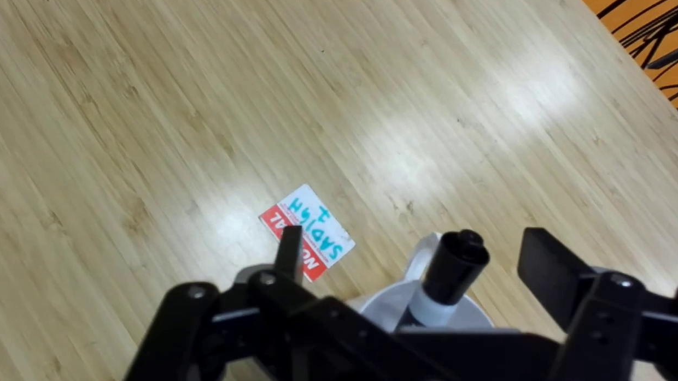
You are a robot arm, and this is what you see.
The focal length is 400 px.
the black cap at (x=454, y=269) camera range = 13.4 centimetres.
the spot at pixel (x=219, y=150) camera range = 24.2 centimetres.
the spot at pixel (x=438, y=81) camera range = 30.3 centimetres.
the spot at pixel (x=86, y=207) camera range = 21.5 centimetres.
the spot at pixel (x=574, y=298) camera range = 12.5 centimetres.
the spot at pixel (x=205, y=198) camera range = 23.2 centimetres.
